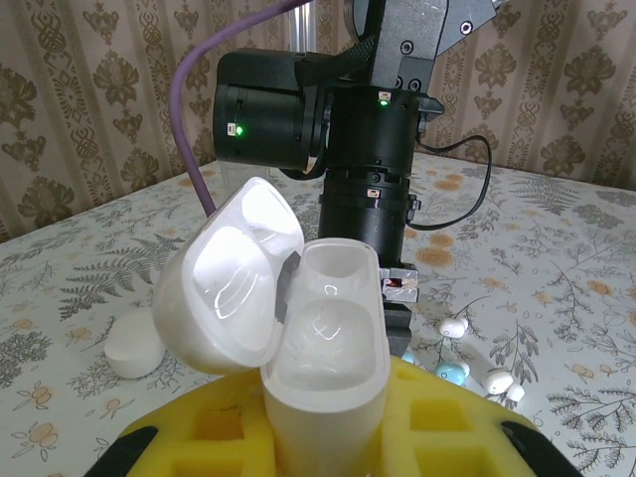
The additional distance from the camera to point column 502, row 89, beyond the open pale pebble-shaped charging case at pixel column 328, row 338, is 607 mm.
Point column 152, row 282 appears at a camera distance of 394 mm.
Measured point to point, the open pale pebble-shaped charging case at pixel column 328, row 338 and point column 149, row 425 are 32 mm apart.
